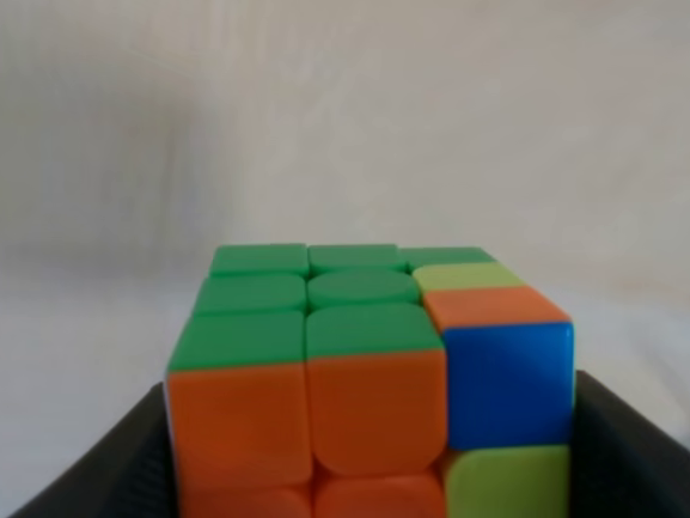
camera range to the spot at pixel (x=138, y=232) (mm)	239
the spot at pixel (x=541, y=81) vs the spot at pixel (x=360, y=446) nearer	spot at pixel (x=360, y=446)
sensor-to-spot at pixel (x=519, y=337) distance (mm)	95
far object the spot at pixel (x=168, y=433) vs the spot at pixel (x=531, y=80)	spot at pixel (x=531, y=80)
camera-to-spot at pixel (x=12, y=158) distance (mm)	230
straight-line distance the spot at pixel (x=519, y=337) to the spot at pixel (x=360, y=446) (mm)	25
distance between the spot at pixel (x=12, y=158) and the spot at pixel (x=168, y=433) (mm)	162
distance the spot at pixel (x=138, y=232) to the spot at pixel (x=541, y=81) (mm)	148
